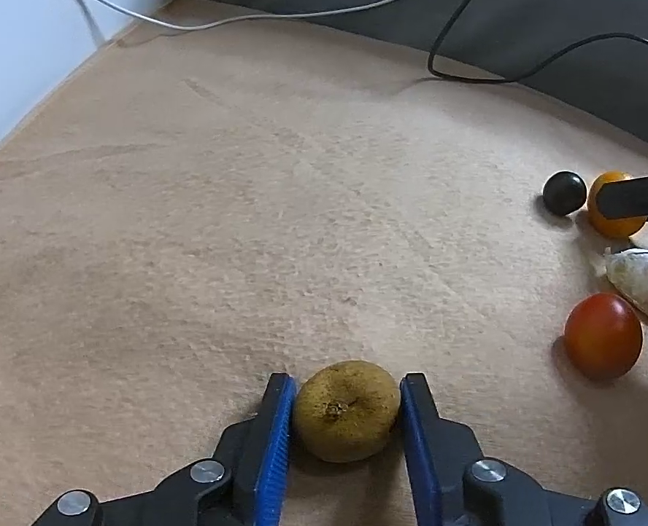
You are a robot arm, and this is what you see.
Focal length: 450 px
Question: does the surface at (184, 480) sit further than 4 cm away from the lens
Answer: Yep.

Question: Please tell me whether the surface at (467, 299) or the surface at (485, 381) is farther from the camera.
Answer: The surface at (467, 299).

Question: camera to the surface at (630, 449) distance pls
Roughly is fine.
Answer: 12 cm.

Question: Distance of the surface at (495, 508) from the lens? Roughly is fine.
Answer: 7 cm.

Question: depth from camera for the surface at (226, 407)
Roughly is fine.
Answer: 12 cm.

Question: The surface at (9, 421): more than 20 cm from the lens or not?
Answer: Nope.

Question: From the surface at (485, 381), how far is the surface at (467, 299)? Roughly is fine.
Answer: 3 cm.

